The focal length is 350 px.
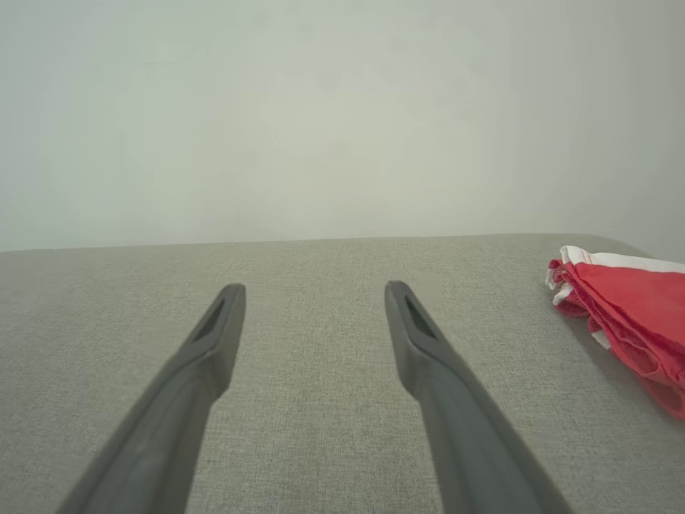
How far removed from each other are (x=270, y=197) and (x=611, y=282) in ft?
1.686

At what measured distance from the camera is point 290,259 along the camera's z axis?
422mm

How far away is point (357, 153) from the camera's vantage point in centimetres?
59.9

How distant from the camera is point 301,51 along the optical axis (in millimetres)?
546

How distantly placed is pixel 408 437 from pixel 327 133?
499mm

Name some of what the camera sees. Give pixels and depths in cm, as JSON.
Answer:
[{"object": "folded garment", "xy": [670, 335], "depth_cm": 20.6}]

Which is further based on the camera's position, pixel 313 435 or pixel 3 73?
pixel 3 73

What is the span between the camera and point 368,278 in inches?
14.42

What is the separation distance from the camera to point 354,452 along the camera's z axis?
19.7 cm

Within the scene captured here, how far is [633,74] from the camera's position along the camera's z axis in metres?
0.530

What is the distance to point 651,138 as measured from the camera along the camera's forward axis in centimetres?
56.1

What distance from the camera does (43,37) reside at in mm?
553

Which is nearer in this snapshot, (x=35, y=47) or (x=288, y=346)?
(x=288, y=346)

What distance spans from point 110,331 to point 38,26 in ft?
1.896

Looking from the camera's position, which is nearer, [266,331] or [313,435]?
[313,435]

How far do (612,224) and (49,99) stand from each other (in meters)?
1.000

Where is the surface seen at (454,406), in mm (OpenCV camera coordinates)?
(23, 31, 70)

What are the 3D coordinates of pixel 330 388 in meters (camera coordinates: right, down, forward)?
(-0.009, 0.092, 0.237)
